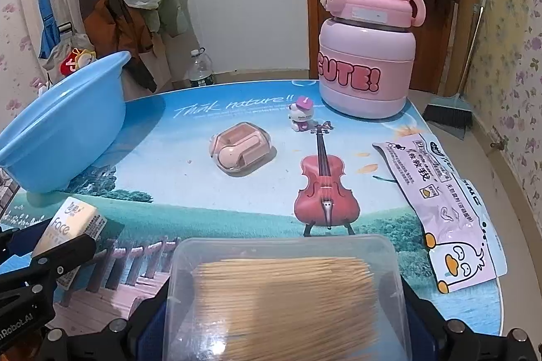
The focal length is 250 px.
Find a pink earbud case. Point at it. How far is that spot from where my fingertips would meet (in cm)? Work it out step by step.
Where the fingertips would meet: pixel (288, 271), depth: about 12.9 cm
Pink earbud case: pixel (240, 152), depth: about 18.6 cm
Ahead = object depth - fingertip depth = 18.6 - 12.9 = 5.7 cm
Right of the fingertips: about -3.6 cm
Down from the fingertips: about -7.4 cm
Total distance = sqrt(ahead^2 + right^2 + down^2) = sqrt(5.7^2 + (-3.6)^2 + (-7.4)^2) = 10.0 cm
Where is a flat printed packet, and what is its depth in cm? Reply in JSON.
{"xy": [443, 204], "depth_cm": 16.1}
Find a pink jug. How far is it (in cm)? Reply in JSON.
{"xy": [368, 55], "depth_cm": 19.2}
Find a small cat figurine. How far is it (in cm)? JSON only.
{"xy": [302, 115], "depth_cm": 22.3}
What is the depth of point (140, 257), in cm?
15.3
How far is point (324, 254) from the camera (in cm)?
9.7
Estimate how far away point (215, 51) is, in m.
1.408
